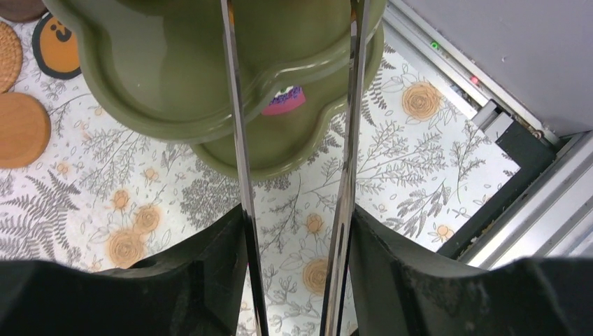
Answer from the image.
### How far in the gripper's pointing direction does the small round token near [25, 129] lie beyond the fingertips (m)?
0.18

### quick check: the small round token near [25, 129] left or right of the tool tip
left

